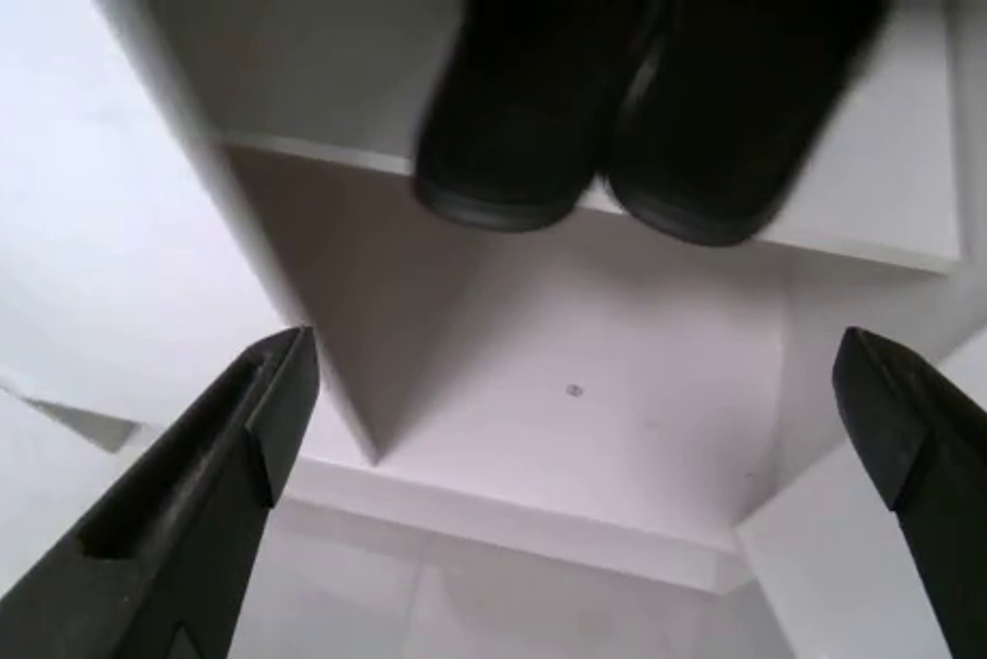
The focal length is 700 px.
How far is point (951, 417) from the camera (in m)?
0.097
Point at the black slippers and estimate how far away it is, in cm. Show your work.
Pixel: (623, 108)
Edges: (421, 123), (827, 123)
Span in pixels = 827 - 421 = 406 px
Physical span: about 15.3 cm
Depth = focal length * physical span / span in pixels = 700 * 15.3 / 406 = 26.4 cm
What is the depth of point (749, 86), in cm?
25.6
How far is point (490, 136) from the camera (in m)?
0.258
